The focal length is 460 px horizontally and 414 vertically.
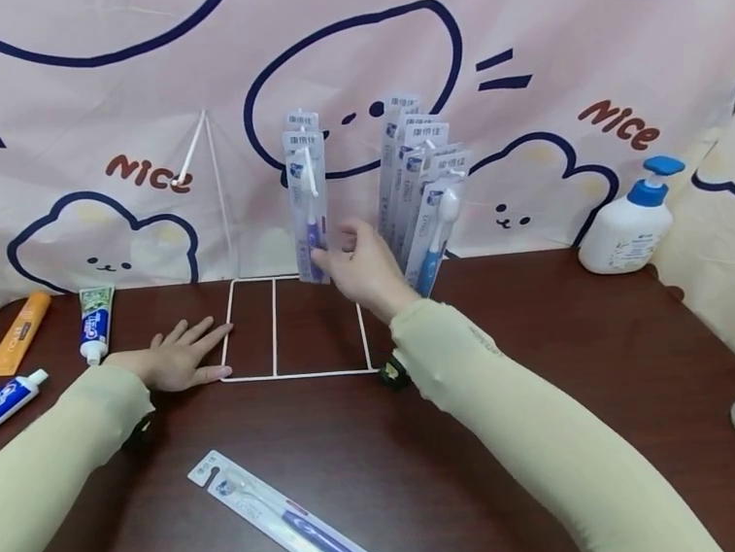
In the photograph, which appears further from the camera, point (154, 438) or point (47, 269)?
point (47, 269)

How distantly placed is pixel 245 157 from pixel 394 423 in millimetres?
406

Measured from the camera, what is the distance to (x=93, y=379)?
0.409m

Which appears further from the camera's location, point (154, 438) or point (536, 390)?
point (154, 438)

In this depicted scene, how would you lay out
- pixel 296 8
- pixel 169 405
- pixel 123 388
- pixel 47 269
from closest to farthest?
pixel 123 388 < pixel 296 8 < pixel 169 405 < pixel 47 269

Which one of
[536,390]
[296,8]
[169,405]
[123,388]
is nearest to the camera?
[536,390]

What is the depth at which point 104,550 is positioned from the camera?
397 mm

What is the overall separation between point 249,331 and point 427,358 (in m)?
0.310

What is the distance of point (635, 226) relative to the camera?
687mm

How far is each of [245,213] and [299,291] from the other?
150 millimetres

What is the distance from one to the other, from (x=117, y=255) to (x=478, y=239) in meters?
0.554

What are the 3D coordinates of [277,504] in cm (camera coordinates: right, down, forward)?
(-8.8, 25.0, 43.7)

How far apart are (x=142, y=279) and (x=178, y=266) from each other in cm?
7.1

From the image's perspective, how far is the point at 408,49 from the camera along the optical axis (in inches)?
22.50

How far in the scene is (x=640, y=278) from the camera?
742 mm

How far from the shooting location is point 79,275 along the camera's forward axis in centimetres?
63.8

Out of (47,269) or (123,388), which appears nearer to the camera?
(123,388)

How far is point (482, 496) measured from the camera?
1.552ft

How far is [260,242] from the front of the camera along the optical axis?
703 mm

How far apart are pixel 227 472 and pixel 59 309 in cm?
40.8

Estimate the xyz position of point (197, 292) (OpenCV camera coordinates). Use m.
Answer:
(-0.264, 0.027, 0.694)

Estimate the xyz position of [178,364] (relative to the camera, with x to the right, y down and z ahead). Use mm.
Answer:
(-217, 113, 507)

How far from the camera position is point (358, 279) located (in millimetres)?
448
